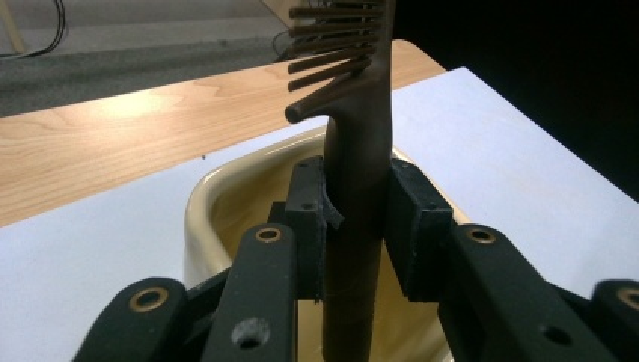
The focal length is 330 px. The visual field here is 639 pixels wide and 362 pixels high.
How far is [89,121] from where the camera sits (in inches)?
9.75

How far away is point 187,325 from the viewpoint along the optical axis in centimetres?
6.0

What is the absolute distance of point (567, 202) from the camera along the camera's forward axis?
13.19 inches

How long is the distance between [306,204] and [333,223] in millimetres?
18

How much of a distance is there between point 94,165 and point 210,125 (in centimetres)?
9.2

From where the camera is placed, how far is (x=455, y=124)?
1.214 ft

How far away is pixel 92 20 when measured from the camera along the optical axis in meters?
1.333

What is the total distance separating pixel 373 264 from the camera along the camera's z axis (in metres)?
0.102

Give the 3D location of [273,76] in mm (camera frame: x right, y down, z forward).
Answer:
(-49, -114, 357)

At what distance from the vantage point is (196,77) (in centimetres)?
131.5

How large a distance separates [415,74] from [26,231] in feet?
1.458

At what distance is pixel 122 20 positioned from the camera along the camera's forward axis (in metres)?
1.394

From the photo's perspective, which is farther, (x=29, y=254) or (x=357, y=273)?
(x=29, y=254)

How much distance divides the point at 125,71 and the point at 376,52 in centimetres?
140.5

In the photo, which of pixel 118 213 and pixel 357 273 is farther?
pixel 118 213

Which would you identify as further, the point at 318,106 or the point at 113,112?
the point at 113,112

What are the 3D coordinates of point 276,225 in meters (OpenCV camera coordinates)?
(-0.010, 0.011, 0.076)

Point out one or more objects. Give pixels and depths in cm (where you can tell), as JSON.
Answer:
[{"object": "dark brown comb", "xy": [359, 151], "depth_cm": 9.0}, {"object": "cream-coloured cup", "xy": [226, 196]}]
